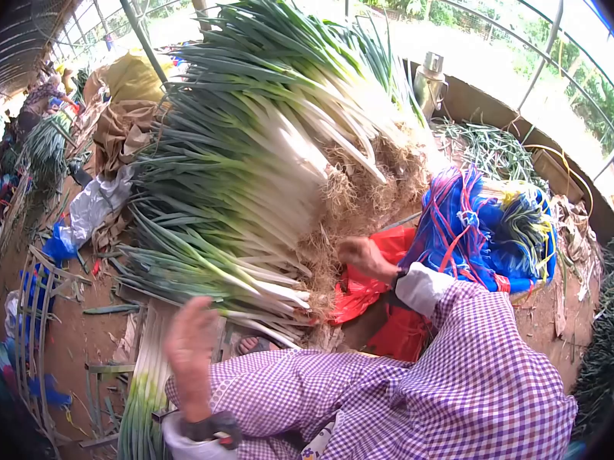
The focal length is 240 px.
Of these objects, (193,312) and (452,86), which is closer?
(193,312)

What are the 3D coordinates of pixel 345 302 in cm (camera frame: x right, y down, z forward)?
(14.0, 26.3, 81.7)

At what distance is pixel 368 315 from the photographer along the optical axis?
810 millimetres

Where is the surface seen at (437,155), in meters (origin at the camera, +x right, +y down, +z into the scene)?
(0.665, -0.371, 1.023)

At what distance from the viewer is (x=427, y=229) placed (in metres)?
0.66

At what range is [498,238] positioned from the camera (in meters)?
0.73

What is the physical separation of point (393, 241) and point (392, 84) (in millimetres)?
685

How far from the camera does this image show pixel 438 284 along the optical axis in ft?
1.22

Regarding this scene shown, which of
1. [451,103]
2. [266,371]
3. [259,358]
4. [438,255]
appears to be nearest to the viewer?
[266,371]

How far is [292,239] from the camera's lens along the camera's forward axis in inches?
29.68

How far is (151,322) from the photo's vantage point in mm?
617

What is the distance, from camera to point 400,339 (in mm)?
769

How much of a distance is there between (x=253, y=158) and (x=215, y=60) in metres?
0.40

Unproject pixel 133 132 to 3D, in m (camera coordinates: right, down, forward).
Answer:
(-0.921, -0.510, 0.919)

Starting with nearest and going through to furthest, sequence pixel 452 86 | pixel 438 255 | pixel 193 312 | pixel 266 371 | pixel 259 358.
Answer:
pixel 193 312 < pixel 266 371 < pixel 259 358 < pixel 438 255 < pixel 452 86

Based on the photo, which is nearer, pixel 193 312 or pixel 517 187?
pixel 193 312

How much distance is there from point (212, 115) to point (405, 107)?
0.81m

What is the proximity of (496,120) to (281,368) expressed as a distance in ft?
5.26

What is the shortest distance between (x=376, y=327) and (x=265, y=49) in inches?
41.20

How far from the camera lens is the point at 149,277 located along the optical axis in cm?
80.0

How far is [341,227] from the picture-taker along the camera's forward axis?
736 mm

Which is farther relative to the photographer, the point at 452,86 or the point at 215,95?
the point at 452,86

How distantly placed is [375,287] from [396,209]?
363 mm
